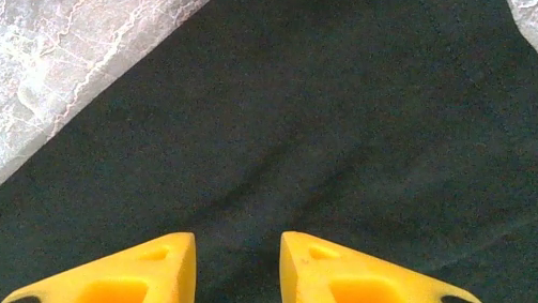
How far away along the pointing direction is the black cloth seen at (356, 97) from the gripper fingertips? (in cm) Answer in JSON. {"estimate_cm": 5.8}
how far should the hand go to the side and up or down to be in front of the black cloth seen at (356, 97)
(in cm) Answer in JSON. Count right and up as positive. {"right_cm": 4.0, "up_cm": 0.9}
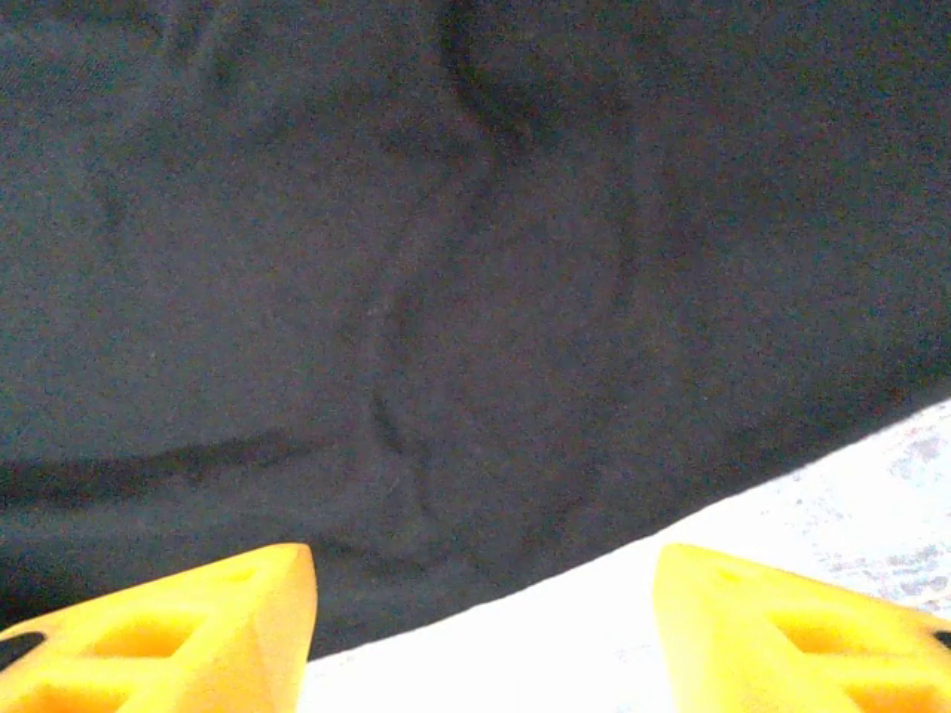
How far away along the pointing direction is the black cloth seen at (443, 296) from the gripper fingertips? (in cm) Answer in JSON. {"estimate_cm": 8.7}
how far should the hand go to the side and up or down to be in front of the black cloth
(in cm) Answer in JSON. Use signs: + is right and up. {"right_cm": -1.1, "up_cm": 1.4}
